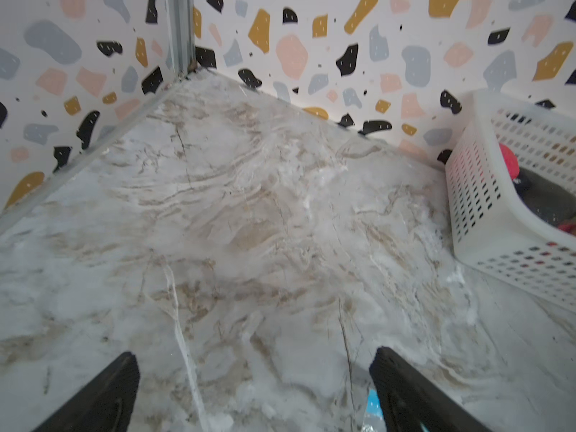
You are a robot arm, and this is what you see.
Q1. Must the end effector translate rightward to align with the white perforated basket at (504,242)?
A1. Yes

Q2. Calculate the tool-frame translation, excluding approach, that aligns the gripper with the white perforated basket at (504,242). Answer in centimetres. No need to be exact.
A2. 25 to the right and 3 down

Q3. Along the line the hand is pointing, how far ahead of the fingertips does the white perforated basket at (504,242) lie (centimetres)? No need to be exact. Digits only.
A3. 15

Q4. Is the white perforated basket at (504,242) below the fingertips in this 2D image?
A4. No

